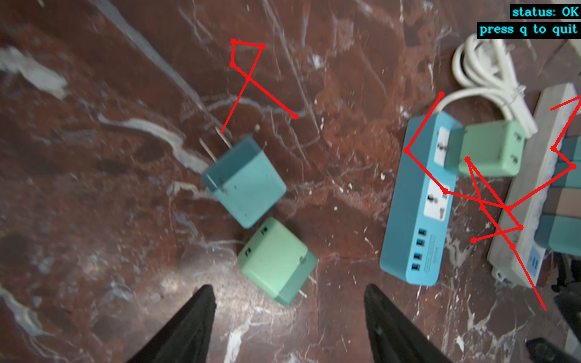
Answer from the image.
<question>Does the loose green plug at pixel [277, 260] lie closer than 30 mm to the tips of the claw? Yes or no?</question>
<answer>no</answer>
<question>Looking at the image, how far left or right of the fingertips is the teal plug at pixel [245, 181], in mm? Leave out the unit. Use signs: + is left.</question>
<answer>27</answer>
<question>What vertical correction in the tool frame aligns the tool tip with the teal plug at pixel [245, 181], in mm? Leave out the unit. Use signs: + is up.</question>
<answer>28</answer>
